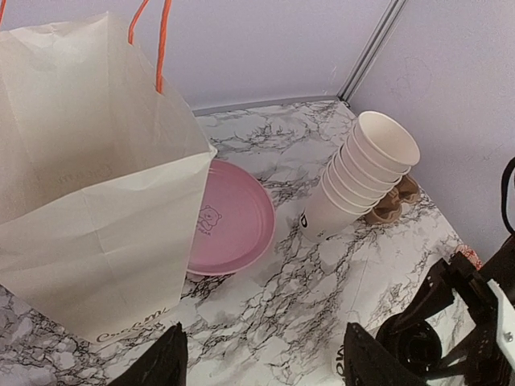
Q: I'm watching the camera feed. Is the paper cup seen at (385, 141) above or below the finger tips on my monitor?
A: Above.
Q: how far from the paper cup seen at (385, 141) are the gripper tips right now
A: About 11.9 inches.
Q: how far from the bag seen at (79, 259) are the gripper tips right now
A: About 3.5 inches.
